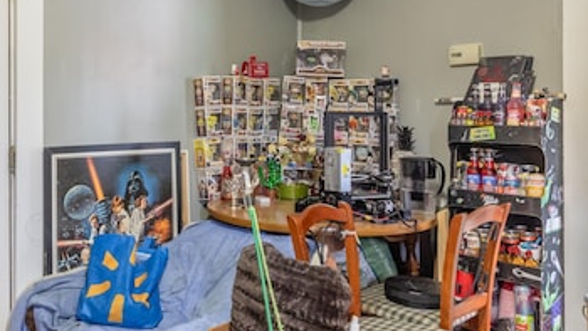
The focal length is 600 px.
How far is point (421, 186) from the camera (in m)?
2.88
